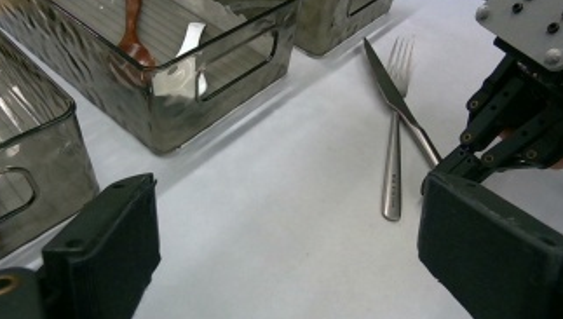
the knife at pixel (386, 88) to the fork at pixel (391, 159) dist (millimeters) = 79
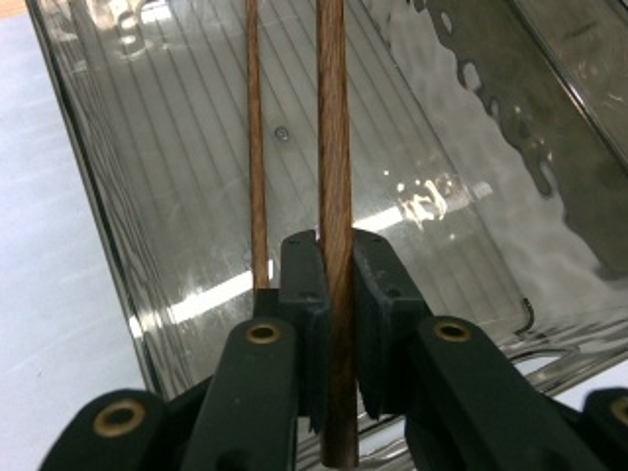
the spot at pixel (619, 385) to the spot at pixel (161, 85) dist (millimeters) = 256
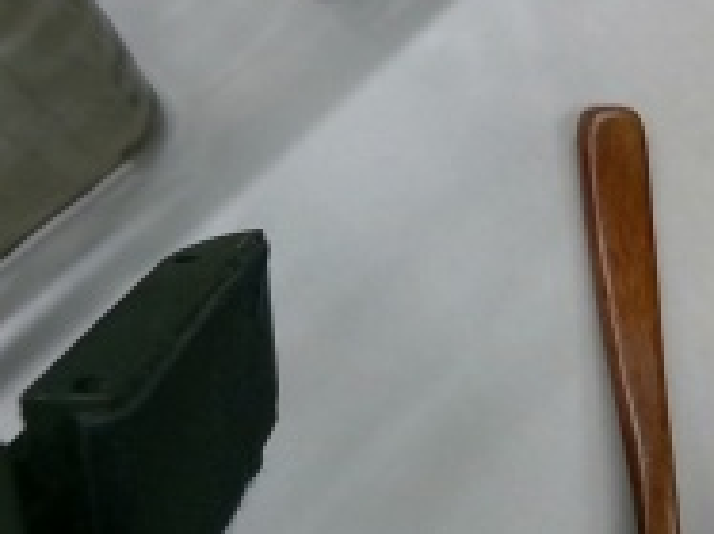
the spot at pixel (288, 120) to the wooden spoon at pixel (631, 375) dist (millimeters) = 97
